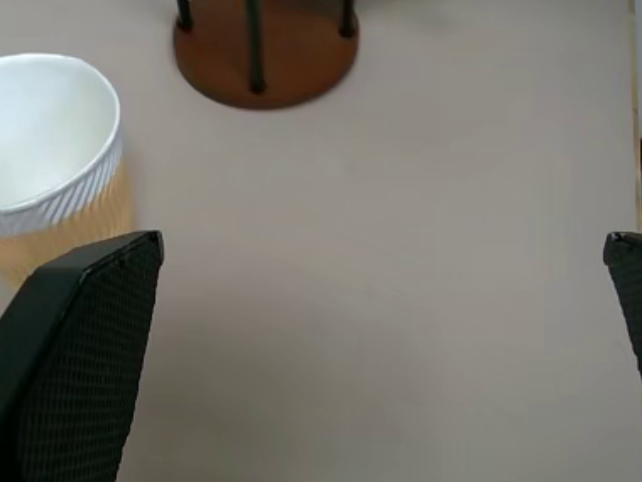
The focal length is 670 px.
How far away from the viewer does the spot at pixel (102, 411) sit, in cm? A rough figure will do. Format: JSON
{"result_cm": 8}
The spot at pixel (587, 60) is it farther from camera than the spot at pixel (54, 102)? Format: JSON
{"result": true}
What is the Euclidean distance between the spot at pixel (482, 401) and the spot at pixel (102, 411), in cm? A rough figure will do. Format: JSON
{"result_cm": 22}
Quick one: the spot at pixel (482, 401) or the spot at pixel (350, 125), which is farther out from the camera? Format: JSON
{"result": "spot at pixel (350, 125)"}
